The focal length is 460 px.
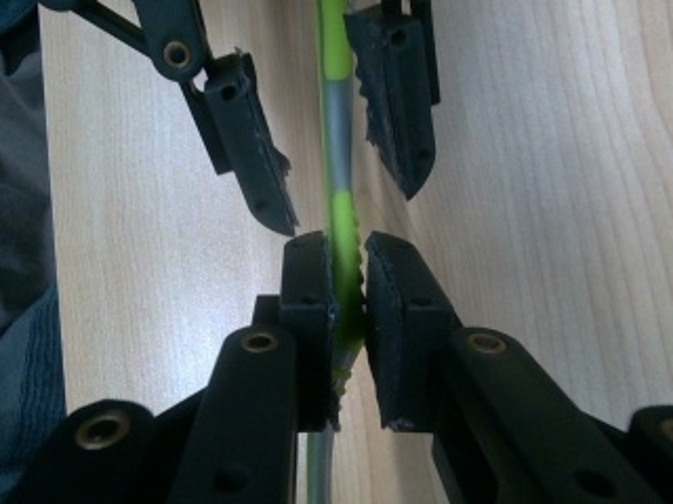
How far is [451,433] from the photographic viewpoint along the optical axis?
0.073 meters

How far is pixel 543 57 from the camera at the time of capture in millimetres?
177

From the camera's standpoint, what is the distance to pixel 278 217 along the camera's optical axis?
0.101m

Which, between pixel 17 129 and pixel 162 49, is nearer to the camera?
pixel 162 49

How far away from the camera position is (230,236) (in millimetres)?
176

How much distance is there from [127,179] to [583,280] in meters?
0.178

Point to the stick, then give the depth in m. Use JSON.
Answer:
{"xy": [335, 158], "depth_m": 0.096}

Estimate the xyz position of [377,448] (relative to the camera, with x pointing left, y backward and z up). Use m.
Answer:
(-0.015, -0.168, -0.072)

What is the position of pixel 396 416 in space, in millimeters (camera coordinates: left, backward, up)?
(-10, -80, -28)

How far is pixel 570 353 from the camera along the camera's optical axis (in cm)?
16.9

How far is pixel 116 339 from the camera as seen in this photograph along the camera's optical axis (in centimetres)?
17.4

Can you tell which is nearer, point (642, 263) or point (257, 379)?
point (257, 379)

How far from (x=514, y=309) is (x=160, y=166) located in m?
0.146

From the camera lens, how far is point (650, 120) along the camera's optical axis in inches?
6.84

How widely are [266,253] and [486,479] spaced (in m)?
0.125

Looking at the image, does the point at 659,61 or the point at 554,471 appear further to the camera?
the point at 659,61

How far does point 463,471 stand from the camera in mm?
68

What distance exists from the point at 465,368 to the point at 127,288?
14.9 cm
